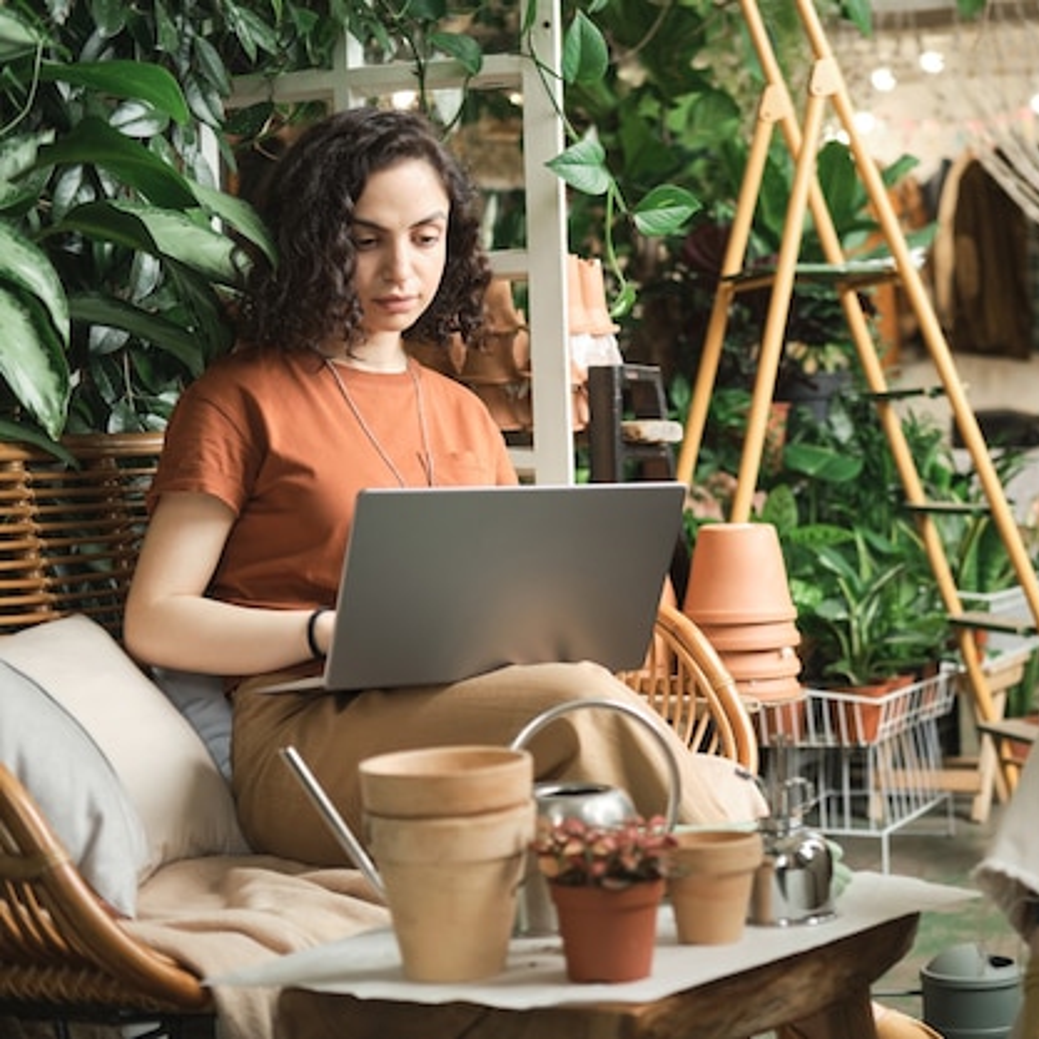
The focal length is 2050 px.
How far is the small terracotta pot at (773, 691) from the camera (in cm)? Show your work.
Opposite edges: (739, 694), (803, 688)
Physical span ≈ 11.5 cm
Span in pixels = √((803 - 739)² + (694 - 688)²) = 64 px
Depth = focal length · physical span / span in pixels = 2050 · 11.5 / 64 = 368.4 cm
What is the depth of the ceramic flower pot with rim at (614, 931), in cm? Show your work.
Opposite edges: (550, 889), (664, 889)
Physical span ≈ 8.8 cm
Span in pixels = 664 - 550 = 114 px
Depth = focal length · physical span / span in pixels = 2050 · 8.8 / 114 = 158.2 cm
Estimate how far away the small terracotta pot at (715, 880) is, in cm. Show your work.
Opposite edges: (715, 828), (715, 945)
Physical span ≈ 9.6 cm
Span in pixels = 945 - 828 = 117 px
Depth = focal length · physical span / span in pixels = 2050 · 9.6 / 117 = 168.2 cm
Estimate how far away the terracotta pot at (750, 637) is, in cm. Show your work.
Opposite edges: (707, 639), (800, 634)
Physical span ≈ 16.3 cm
Span in pixels = √((800 - 707)² + (639 - 634)²) = 93 px
Depth = focal length · physical span / span in pixels = 2050 · 16.3 / 93 = 359.3 cm
